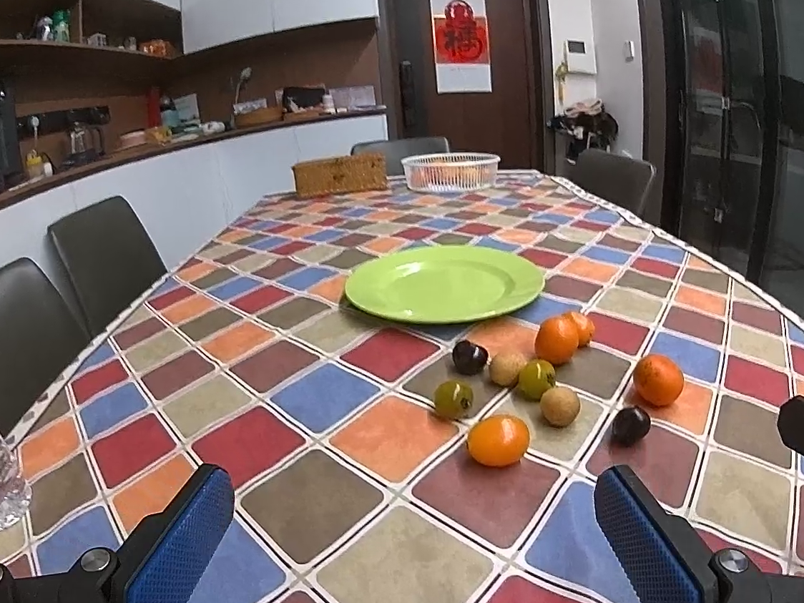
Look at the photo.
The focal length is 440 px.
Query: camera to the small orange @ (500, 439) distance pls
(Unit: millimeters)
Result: About 247 millimeters
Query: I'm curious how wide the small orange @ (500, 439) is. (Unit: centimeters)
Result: About 3.7 centimeters
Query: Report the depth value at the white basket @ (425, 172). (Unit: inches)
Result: About 41.2 inches
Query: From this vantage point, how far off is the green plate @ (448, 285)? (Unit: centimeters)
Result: About 50.0 centimeters
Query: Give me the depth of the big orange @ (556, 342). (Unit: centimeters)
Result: About 33.1 centimeters
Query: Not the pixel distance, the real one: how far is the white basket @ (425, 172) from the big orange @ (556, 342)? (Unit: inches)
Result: About 33.0 inches
